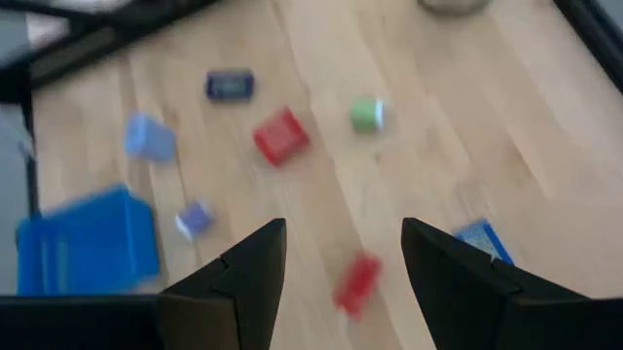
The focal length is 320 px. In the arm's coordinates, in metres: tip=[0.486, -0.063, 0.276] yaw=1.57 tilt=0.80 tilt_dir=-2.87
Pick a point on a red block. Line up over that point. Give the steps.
Red block: pixel (357, 283)
Spot straight below the gripper: (387, 282)
Error right in the picture ≈ -0.025 m
Error up in the picture ≈ -0.002 m
Picture right, in the arm's axes = (cos(yaw), sin(yaw)) = (cos(1.57), sin(1.57)) = (0.001, 1.000)
Picture up, in the arm's axes = (-sin(yaw), cos(yaw)) = (-1.000, 0.001)
Move = error right × picture right + error up × picture up = -0.025 × (0.001, 1.000) + (-0.002) × (-1.000, 0.001) = (0.002, -0.025) m
Target = tip + move = (0.486, -0.063) + (0.002, -0.025) = (0.488, -0.088) m
Distance to move = √(0.002² + (-0.025)²) = 0.025 m
Already lined up (within 0.02 m)? 0.025 ≥ 0.02, so no
